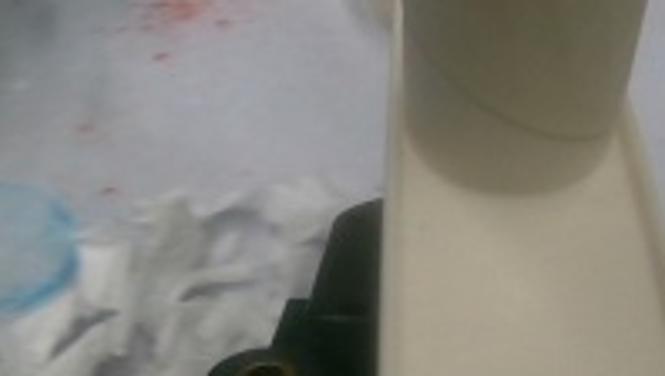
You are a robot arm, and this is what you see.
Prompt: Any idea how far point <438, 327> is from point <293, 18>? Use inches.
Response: 9.8 in

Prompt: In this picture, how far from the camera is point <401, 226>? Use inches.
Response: 3.4 in

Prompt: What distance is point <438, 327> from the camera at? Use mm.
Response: 77 mm

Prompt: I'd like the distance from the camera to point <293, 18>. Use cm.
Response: 30.9 cm

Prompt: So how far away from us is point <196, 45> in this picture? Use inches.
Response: 11.3 in

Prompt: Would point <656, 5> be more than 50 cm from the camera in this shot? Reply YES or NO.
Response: NO

